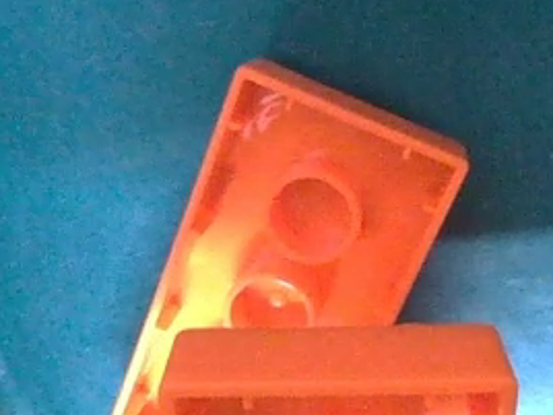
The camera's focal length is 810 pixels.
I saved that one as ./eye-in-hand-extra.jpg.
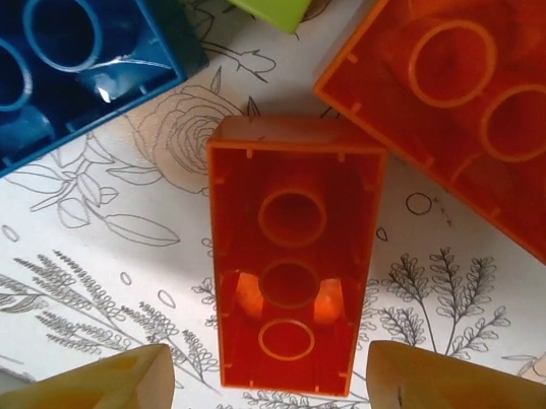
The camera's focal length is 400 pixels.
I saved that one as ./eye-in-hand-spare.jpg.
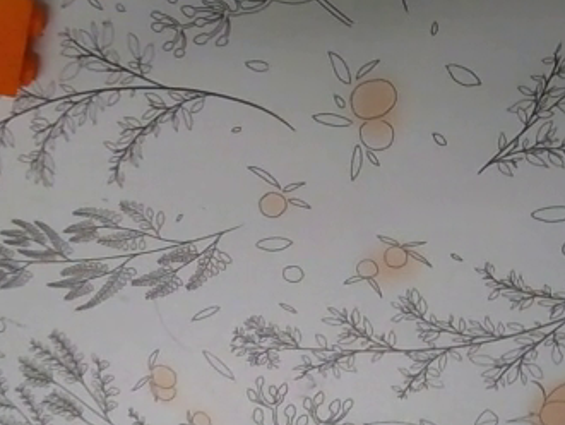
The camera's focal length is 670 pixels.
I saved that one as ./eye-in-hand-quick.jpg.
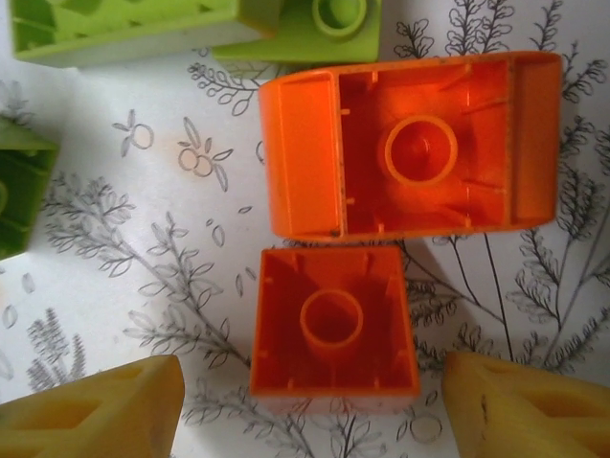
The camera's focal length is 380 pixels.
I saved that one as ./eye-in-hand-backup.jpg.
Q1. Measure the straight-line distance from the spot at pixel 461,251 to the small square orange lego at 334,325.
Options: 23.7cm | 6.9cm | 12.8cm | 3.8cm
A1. 3.8cm

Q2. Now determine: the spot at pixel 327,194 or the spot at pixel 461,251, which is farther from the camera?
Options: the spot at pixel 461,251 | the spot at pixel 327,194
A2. the spot at pixel 461,251

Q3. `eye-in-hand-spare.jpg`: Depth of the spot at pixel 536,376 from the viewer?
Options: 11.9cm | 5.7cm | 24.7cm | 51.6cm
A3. 11.9cm

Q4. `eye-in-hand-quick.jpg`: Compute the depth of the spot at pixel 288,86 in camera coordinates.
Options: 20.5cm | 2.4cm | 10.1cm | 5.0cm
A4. 20.5cm

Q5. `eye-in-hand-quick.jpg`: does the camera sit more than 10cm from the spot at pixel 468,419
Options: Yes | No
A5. Yes

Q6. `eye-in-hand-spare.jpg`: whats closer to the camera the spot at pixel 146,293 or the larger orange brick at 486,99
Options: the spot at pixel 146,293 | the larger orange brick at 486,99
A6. the larger orange brick at 486,99

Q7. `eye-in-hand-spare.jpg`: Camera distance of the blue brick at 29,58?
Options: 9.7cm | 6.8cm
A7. 6.8cm

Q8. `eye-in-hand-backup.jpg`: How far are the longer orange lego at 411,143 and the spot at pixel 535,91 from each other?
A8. 2.3cm

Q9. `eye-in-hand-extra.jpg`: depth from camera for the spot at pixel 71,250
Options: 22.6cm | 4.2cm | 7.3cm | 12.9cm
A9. 12.9cm

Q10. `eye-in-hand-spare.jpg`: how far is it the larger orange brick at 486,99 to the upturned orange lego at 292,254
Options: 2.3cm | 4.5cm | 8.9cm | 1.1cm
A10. 4.5cm

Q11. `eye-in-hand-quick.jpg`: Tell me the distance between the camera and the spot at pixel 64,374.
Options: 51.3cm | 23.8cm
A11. 23.8cm

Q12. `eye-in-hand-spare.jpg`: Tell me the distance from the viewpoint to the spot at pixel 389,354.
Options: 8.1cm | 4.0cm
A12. 8.1cm

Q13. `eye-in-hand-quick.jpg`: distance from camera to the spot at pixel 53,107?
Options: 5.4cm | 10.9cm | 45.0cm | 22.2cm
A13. 22.2cm

